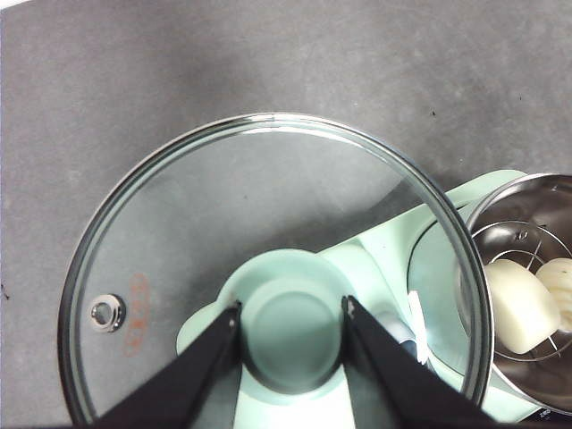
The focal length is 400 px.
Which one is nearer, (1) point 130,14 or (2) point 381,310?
(2) point 381,310

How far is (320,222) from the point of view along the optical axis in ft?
1.333

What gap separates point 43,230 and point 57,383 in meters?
0.139

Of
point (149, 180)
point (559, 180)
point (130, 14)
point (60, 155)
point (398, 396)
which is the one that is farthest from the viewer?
point (130, 14)

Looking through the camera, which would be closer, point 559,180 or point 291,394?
point 291,394

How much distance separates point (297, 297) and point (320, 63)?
1.262ft

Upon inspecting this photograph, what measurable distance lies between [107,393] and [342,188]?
287mm

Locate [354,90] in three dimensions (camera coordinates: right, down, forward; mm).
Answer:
(66, -134, 439)

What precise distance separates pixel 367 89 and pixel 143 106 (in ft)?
0.773

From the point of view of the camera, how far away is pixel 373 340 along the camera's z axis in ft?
0.305

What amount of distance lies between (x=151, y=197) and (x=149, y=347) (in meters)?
0.142

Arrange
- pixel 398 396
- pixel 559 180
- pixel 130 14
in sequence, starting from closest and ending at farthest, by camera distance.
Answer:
pixel 398 396 < pixel 559 180 < pixel 130 14

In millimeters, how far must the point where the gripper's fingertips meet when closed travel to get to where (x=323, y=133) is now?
80

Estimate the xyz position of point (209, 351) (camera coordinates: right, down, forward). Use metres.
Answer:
(-0.018, 0.030, 0.090)

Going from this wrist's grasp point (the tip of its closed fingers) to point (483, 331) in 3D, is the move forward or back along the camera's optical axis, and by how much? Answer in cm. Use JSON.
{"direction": "forward", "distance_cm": 3.5}

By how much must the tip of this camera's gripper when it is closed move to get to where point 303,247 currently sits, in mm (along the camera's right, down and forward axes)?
(10, 2, 277)

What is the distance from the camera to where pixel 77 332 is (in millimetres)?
147

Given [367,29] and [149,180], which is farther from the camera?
[367,29]

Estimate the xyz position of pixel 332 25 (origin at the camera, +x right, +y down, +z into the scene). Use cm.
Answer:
(4.4, -21.1, 45.3)

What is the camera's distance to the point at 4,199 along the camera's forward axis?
384 millimetres

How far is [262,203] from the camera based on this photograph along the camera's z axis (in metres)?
0.405

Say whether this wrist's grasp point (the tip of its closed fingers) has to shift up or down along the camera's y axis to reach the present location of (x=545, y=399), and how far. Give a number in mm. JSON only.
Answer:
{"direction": "down", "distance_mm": 92}

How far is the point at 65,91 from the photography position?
41.0 cm

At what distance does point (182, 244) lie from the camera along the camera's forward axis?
15.43 inches

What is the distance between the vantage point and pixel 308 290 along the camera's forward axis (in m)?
0.108

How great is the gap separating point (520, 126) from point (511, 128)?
1.1 cm

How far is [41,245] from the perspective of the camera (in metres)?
0.378
